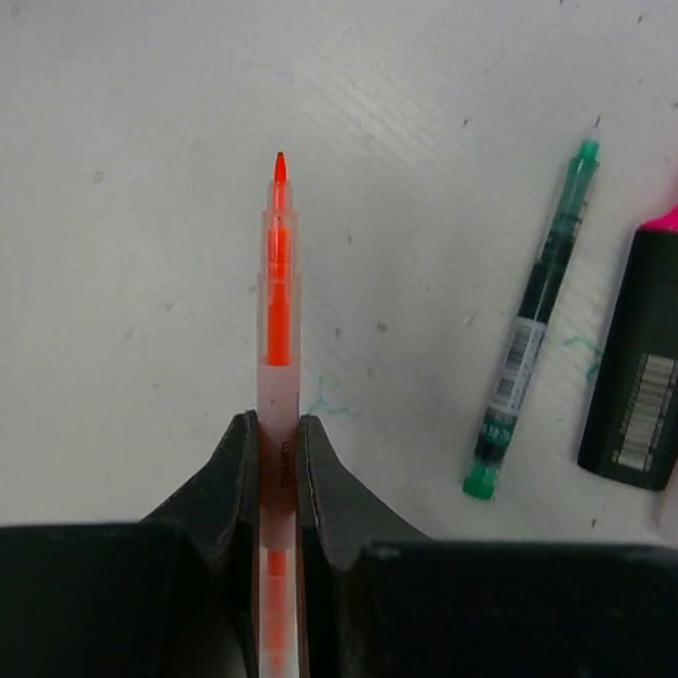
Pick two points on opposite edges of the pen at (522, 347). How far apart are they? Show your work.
Actual span ≈ 12.4 cm
Edge pixels: (475, 495), (597, 119)
Span in pixels = √((597 - 475)² + (495 - 119)²) = 395 px
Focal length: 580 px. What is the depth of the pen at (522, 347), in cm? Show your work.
Distance = focal length × actual span / span in pixels = 580 × 12.4 / 395 = 18.2 cm
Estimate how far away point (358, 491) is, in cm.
9.4
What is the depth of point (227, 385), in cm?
22.1
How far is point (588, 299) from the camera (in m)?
0.179
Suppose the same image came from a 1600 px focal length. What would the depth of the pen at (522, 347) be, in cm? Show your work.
Distance = focal length × actual span / span in pixels = 1600 × 12.4 / 395 = 50.2 cm
